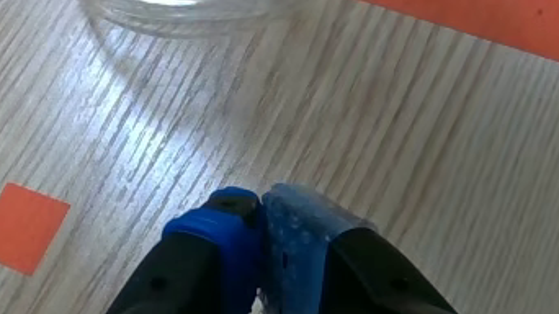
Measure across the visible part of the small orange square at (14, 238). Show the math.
Real span: about 2.0 cm
Endpoints: (0, 264), (39, 193)
Span in pixels = sqrt((39 - 0)^2 + (264 - 193)^2) = 81 px
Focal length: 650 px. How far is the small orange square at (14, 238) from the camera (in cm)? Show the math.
Depth = focal length * real span / span in pixels = 650 * 2.0 / 81 = 16.0 cm
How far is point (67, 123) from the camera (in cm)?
16.7
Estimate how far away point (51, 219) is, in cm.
15.8
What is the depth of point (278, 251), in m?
0.113
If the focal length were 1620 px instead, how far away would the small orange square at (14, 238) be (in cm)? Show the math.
Depth = focal length * real span / span in pixels = 1620 * 2.0 / 81 = 40.0 cm
